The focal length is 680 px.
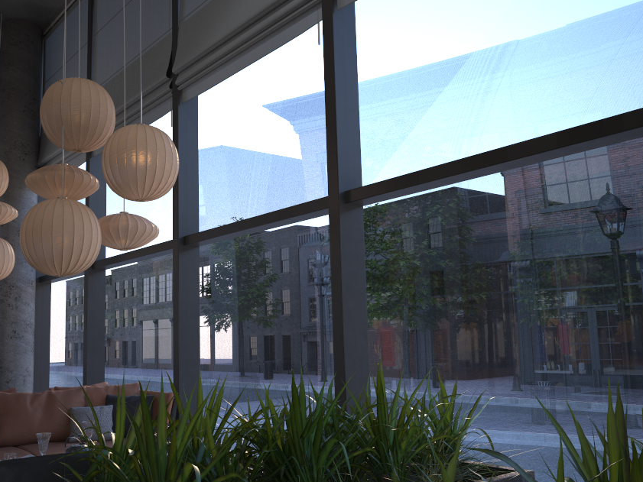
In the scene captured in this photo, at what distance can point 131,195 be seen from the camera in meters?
4.08

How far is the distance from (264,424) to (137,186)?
81.0 inches

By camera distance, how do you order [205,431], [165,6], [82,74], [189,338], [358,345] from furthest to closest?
[82,74], [165,6], [189,338], [358,345], [205,431]

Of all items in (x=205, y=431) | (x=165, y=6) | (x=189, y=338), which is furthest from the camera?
(x=165, y=6)

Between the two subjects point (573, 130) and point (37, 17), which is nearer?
point (573, 130)

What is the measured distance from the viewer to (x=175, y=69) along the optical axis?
5.84m

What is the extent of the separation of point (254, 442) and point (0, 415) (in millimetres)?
3561

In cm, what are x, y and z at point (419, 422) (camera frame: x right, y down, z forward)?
(46, 84, 315)

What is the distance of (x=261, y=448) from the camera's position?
248cm

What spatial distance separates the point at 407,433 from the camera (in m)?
2.66

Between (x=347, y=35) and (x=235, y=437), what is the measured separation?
9.26 feet

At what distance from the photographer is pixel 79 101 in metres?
4.20

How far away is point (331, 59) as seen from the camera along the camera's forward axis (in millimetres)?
4275

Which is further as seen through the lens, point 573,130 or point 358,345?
point 358,345

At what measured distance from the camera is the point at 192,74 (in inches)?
223

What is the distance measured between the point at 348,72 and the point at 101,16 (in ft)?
14.3

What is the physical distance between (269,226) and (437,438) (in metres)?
2.53

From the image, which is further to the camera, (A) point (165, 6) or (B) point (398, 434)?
(A) point (165, 6)

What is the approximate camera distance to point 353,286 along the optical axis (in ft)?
13.5

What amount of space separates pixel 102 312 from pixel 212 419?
5048 mm

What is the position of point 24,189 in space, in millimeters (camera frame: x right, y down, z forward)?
(-3733, -654, 8489)

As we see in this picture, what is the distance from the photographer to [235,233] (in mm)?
5165

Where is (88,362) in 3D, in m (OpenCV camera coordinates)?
(-2.47, 1.29, 7.15)
